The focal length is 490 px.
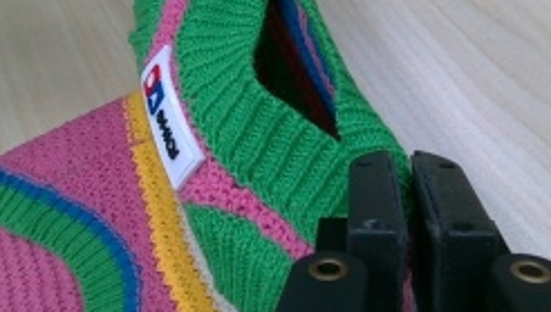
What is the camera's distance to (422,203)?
0.08 meters

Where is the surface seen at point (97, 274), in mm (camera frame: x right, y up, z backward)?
(-71, -48, -211)

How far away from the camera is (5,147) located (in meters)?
0.26

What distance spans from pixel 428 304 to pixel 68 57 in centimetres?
24.9

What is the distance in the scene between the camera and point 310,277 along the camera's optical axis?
0.07 m

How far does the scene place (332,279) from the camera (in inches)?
2.55

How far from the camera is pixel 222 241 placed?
151 mm

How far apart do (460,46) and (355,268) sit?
18.8 cm

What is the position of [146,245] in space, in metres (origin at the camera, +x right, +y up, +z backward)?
(-0.052, -0.037, -0.212)

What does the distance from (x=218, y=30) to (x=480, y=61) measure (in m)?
0.13

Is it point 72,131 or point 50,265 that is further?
point 72,131

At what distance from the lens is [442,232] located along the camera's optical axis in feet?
0.23

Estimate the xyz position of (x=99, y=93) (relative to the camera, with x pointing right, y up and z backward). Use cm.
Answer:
(-8.6, 3.1, -25.8)

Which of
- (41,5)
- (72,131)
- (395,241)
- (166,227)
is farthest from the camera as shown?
(41,5)

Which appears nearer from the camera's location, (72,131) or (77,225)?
(77,225)

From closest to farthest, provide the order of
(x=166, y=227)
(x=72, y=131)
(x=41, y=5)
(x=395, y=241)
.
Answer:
(x=395, y=241) < (x=166, y=227) < (x=72, y=131) < (x=41, y=5)

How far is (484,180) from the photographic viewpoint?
0.638 feet

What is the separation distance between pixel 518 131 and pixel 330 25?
4.15 inches

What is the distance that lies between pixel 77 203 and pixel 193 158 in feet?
0.32

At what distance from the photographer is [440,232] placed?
69 mm

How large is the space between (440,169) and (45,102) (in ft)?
0.74

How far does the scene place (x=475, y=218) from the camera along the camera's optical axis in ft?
0.23

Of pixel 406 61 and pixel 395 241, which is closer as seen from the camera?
pixel 395 241
